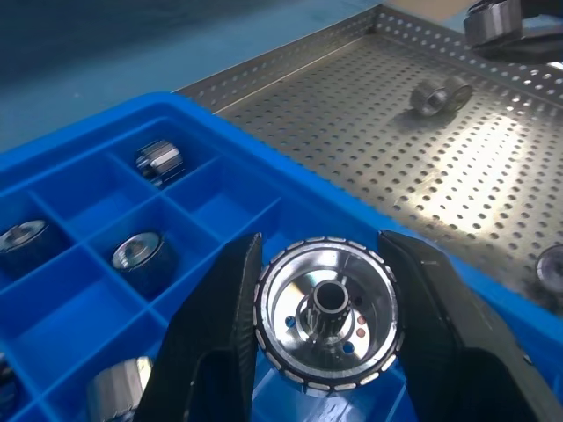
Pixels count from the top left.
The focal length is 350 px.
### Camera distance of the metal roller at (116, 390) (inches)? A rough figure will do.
~5 in

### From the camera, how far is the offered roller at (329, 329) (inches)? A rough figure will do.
~3 in

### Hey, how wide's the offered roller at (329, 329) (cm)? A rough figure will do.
~3 cm

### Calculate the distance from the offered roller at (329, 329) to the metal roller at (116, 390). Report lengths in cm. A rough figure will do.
~10 cm

